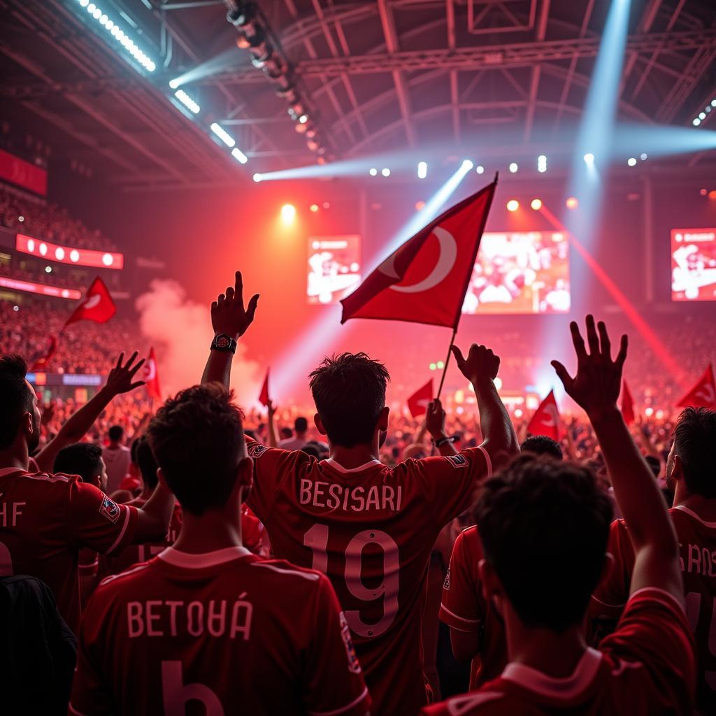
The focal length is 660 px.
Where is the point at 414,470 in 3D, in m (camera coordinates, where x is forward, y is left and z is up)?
(2.29, -0.20, -0.39)

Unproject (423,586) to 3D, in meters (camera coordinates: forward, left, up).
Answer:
(2.30, -0.23, -0.79)

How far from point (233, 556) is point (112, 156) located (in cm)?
2815

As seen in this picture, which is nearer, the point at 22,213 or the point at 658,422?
the point at 658,422

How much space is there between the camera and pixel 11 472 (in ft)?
8.14

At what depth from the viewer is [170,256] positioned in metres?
29.6

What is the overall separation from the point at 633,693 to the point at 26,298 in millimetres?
31552

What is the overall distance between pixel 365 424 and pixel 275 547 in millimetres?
538

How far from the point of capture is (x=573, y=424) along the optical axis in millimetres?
15047

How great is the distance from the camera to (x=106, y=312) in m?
8.68

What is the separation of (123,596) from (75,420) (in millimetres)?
1531

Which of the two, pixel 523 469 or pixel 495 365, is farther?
pixel 495 365

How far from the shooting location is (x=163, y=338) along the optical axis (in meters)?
28.9

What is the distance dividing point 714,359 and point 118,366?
2826cm

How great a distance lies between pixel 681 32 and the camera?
48.1ft

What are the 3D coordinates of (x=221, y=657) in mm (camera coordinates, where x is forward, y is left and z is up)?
(1492, 307, -673)

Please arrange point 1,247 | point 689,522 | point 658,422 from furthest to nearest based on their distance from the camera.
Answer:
point 1,247 → point 658,422 → point 689,522

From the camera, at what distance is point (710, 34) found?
1470cm

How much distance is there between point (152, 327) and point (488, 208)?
27.5m

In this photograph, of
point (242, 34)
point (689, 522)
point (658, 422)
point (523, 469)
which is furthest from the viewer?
point (658, 422)

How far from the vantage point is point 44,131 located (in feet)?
81.6

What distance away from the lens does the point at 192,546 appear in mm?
1597

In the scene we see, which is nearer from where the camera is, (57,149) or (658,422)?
(658,422)
